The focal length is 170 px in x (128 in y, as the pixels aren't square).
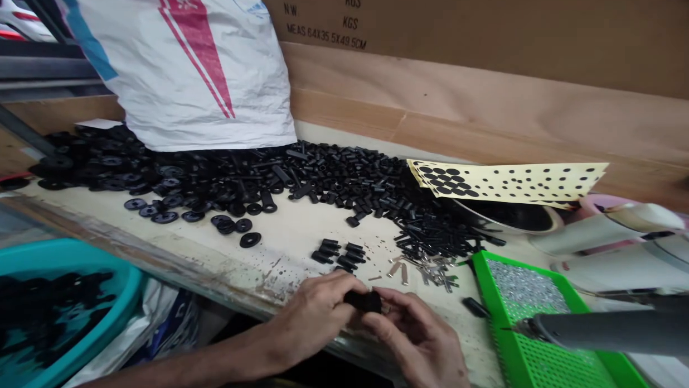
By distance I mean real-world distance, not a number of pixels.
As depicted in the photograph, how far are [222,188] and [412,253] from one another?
44.2 cm

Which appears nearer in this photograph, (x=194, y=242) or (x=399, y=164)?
(x=194, y=242)

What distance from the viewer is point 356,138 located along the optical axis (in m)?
0.59

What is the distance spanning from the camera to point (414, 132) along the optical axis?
53.9 centimetres

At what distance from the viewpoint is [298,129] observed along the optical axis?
61.7 centimetres

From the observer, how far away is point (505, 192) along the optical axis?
503 mm

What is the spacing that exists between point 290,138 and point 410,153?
38.8 cm

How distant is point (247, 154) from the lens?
1.590ft

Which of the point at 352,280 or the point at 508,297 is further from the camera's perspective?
the point at 508,297

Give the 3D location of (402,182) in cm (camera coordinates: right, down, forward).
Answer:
(16.8, -4.5, 53.2)

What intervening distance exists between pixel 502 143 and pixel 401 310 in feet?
1.95

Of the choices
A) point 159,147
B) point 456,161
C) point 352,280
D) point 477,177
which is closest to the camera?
point 352,280

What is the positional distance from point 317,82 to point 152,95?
0.39 metres

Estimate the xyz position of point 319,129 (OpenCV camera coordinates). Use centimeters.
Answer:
(-9.0, -29.9, 59.7)

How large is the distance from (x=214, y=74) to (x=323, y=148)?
34.1 cm

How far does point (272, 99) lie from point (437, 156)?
519 mm

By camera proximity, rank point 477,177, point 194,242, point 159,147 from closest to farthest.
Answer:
1. point 194,242
2. point 159,147
3. point 477,177

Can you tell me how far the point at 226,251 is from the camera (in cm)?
28.5

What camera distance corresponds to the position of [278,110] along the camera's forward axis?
0.43 metres

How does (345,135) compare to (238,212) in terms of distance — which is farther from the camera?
(345,135)

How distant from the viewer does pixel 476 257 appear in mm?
381

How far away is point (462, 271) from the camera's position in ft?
1.20

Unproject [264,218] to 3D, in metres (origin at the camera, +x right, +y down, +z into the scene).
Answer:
(-0.173, 0.070, 0.360)
